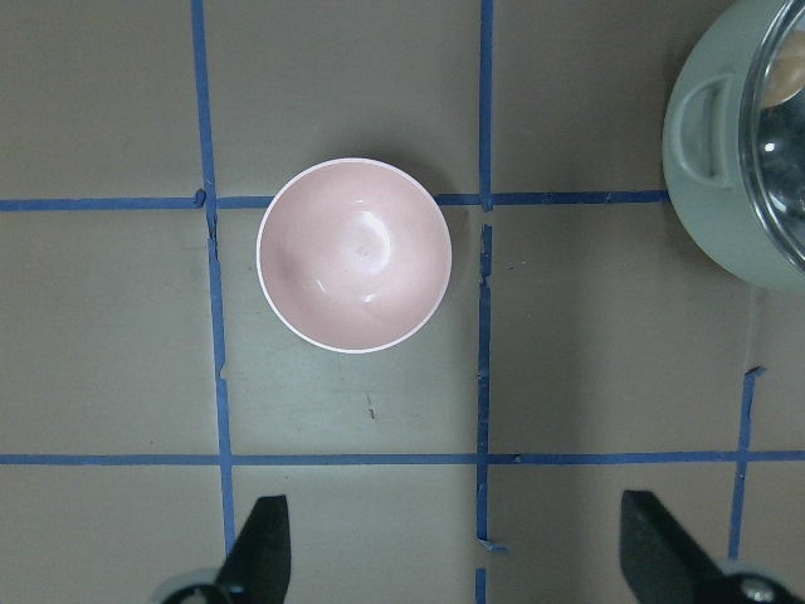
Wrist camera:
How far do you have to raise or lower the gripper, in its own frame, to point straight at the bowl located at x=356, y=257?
up by 6.1 cm
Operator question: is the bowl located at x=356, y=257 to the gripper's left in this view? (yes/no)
yes
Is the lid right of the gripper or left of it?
right
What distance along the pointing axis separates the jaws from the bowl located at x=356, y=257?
35.2 cm
